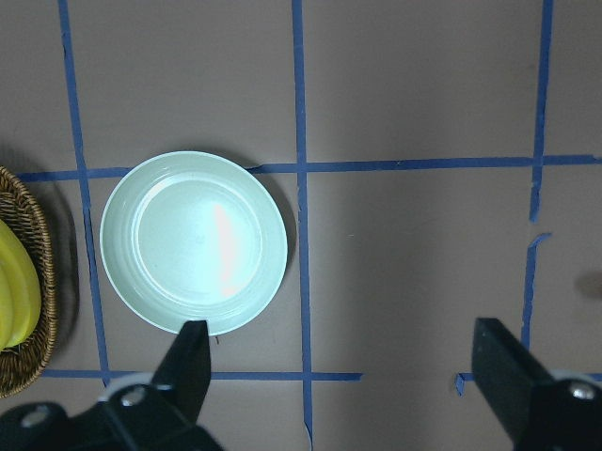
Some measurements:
Judging by eye, point (292, 322) is 49.1 cm from the camera.
The camera is separated from point (463, 403) by 49.6 cm.
The camera's distance to point (343, 249) comes out to 47.1 cm.
Point (213, 105) appears at a camera distance of 45.1 cm.
The distance of point (292, 322) from point (343, 249) is about 10.2 cm.
